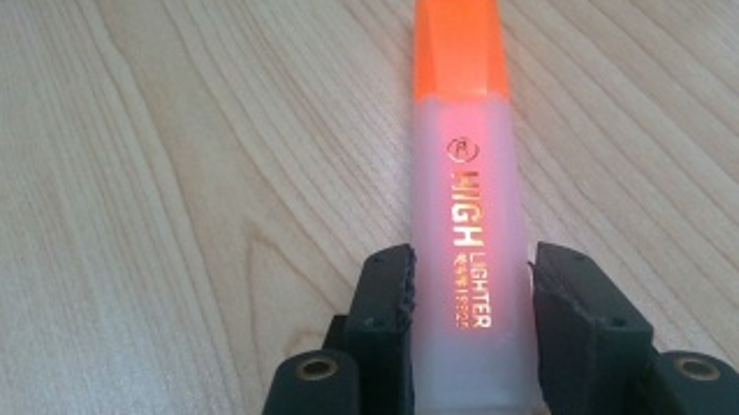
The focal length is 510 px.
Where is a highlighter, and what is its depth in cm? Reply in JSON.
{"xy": [473, 335], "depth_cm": 8.4}
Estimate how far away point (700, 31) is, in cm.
14.8
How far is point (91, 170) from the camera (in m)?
0.133
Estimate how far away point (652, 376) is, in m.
0.066
